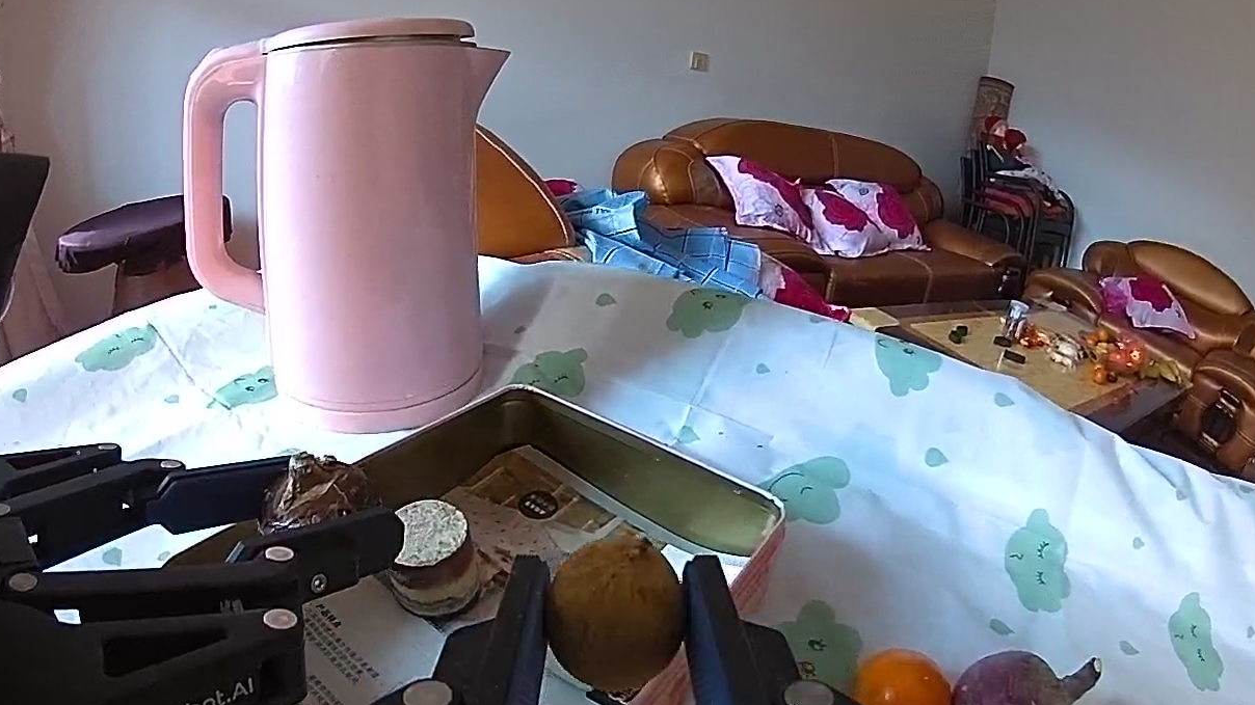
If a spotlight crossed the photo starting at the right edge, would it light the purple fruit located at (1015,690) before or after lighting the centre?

before

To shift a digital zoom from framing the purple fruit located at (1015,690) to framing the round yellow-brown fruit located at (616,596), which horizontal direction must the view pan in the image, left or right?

left

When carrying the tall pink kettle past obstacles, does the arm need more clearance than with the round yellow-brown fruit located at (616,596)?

yes

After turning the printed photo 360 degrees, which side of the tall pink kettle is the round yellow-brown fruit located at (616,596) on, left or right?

right

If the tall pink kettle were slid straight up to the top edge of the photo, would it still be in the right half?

no

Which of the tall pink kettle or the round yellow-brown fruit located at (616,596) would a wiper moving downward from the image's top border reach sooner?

the tall pink kettle

